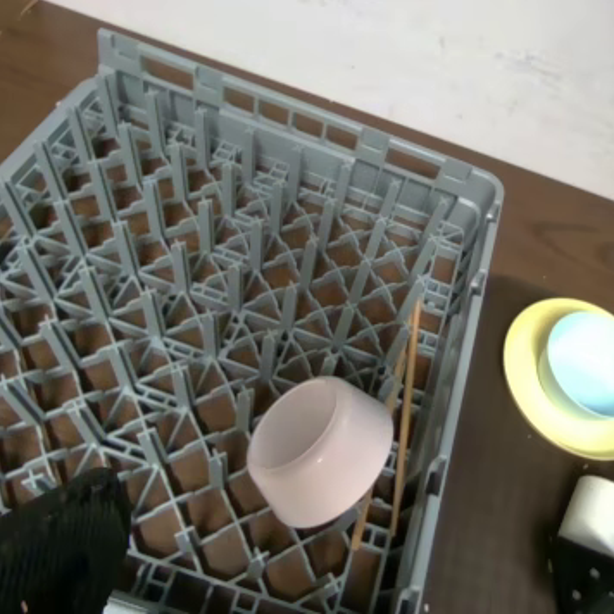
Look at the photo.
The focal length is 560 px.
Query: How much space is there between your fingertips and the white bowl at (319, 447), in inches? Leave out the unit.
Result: 12.2
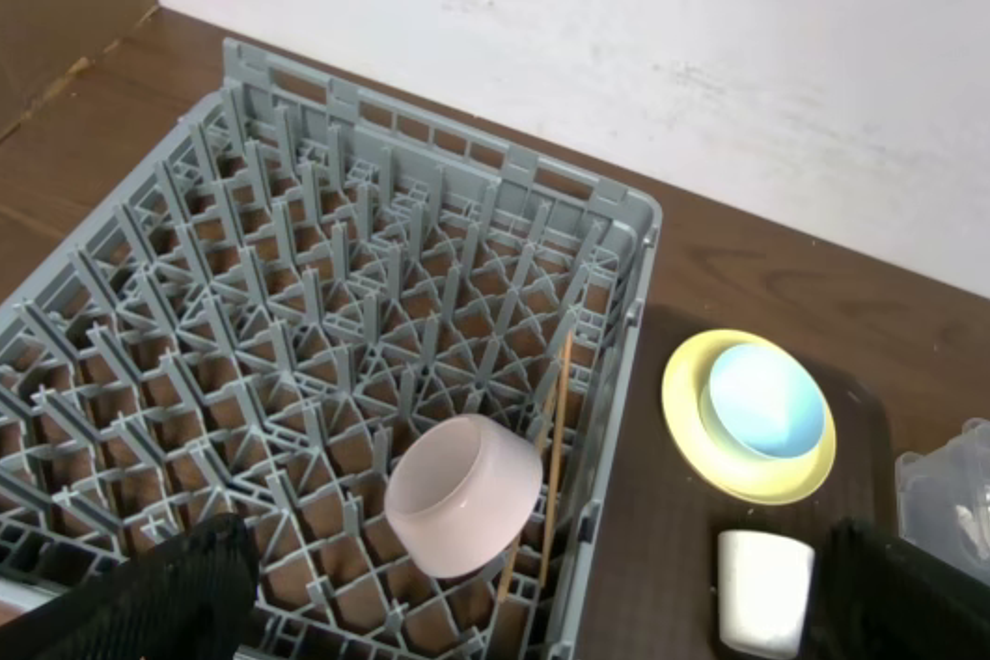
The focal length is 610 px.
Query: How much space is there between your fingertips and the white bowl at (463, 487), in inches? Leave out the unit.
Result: 12.2
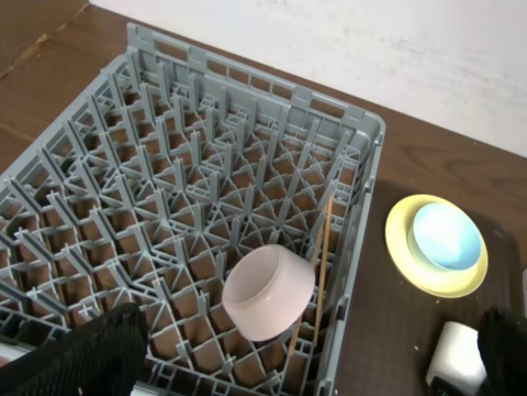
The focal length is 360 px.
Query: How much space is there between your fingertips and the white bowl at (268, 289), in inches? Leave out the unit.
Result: 12.2
